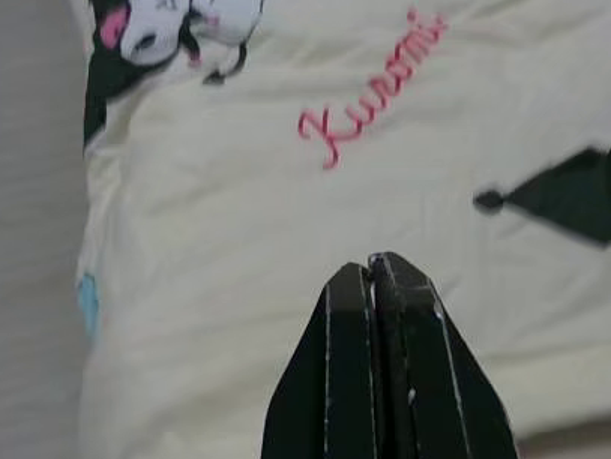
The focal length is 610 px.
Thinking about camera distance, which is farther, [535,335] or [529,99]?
[529,99]

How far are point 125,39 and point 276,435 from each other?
0.497 m

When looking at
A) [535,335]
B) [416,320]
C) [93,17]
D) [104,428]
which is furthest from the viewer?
[93,17]

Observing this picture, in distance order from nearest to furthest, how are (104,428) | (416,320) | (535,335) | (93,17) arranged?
1. (416,320)
2. (535,335)
3. (104,428)
4. (93,17)

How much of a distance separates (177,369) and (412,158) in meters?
0.199

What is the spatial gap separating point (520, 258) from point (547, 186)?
0.164ft

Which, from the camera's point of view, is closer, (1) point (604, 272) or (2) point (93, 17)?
(1) point (604, 272)

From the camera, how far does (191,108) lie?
465mm

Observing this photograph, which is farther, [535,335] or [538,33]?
[538,33]

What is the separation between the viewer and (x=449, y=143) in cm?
40.2

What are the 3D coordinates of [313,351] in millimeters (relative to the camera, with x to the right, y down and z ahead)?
(1, 17, 84)

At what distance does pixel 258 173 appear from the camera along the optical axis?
428 millimetres

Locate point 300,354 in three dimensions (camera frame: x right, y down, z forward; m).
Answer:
(-0.001, 0.017, 0.084)

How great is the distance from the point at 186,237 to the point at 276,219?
0.209 feet

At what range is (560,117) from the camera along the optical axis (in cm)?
39.0

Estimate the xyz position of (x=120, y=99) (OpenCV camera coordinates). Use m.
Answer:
(-0.148, -0.104, 0.501)

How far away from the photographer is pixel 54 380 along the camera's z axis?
902mm

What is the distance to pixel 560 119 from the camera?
1.278 feet

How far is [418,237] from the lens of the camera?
375 mm

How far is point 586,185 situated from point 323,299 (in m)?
0.320

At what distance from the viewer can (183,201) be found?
0.434 meters

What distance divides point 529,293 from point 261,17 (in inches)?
11.29

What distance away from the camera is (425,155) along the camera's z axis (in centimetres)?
40.2
